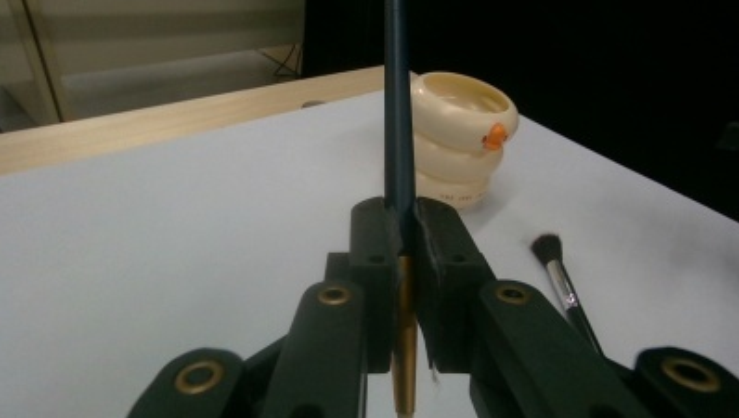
Can you tell how far the black makeup brush at (563, 279) is from the camera, in mm?
Around 320 mm.
Distance, the black makeup brush at (563, 279) to the cream ringed cup at (461, 132), in mm?
roughly 141 mm
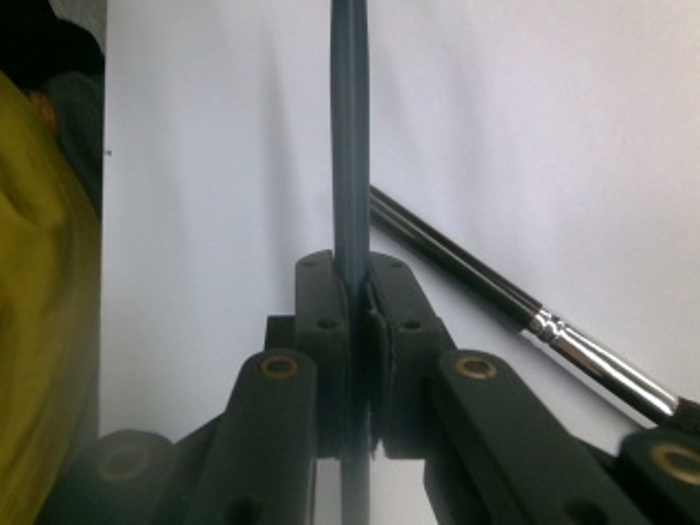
Can you tell how far the blue shaft at (348, 154) is from the camera, in mm?
Around 93 mm.
Distance, the spot at pixel (399, 226) to the blue shaft at (348, 154), in mm?
roughly 77 mm
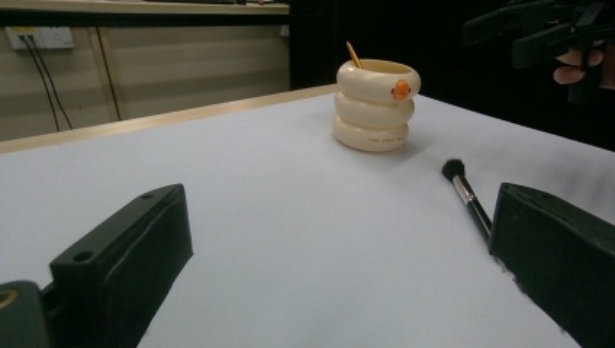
Can you tell how far the cup at (376, 106) is from the camera, in mm?
Around 365 mm.
Distance, the spot at pixel (128, 105) to the cup at (376, 106), in mm?
roughly 1366 mm
